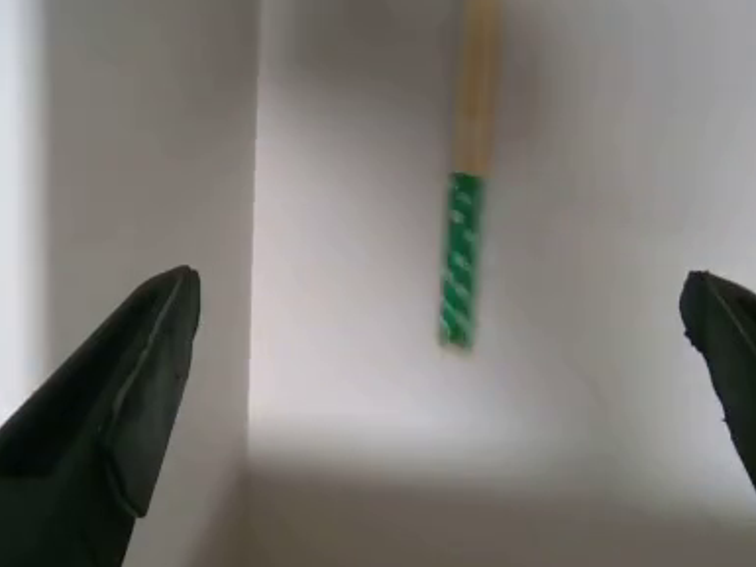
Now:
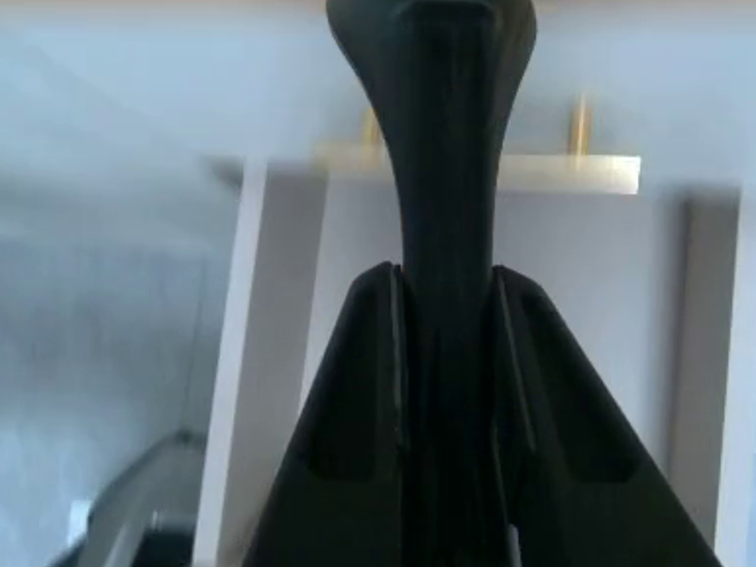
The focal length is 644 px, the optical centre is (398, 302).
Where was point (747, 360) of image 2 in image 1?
out of view
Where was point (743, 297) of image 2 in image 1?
out of view
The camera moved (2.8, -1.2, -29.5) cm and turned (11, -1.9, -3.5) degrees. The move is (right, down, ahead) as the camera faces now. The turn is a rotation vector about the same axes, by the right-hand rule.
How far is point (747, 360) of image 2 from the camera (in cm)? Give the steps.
Same point in image 1: out of view, so can't triangulate
Depth by eye ≈ 41.4 cm
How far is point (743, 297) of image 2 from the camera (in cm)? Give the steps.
Same point in image 1: out of view, so can't triangulate
Depth by eye ≈ 41.8 cm
